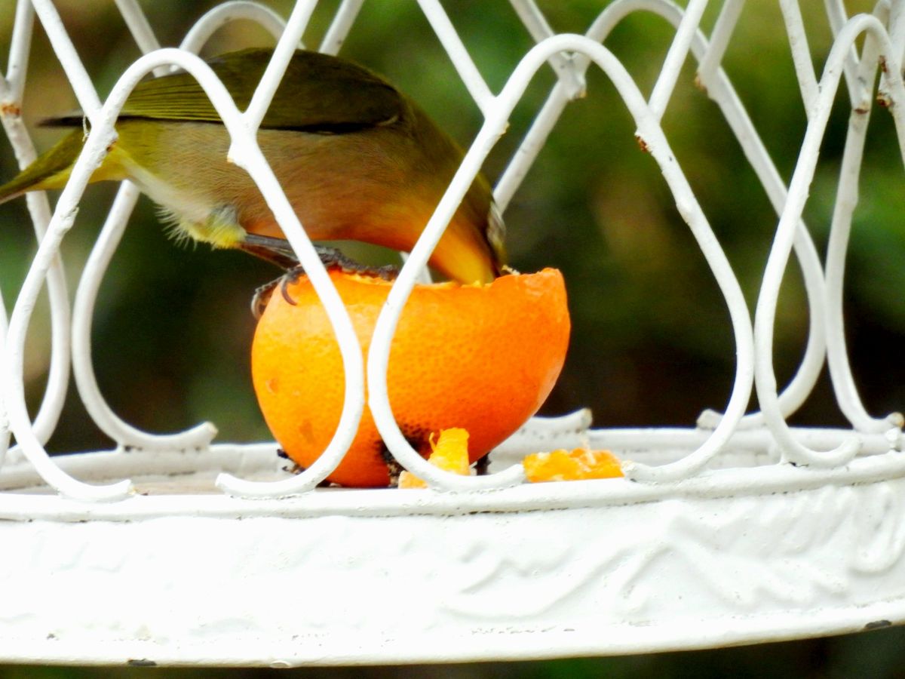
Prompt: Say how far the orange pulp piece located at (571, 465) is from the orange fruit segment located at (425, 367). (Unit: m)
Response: Roughly 0.033 m

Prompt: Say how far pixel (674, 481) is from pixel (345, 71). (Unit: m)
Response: Roughly 0.199 m

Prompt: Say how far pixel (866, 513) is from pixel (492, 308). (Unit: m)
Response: Roughly 0.080 m

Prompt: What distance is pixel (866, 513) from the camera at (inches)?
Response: Roughly 13.2 in

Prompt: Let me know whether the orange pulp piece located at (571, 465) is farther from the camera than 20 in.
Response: No

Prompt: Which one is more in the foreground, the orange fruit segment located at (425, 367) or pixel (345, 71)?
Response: The orange fruit segment located at (425, 367)

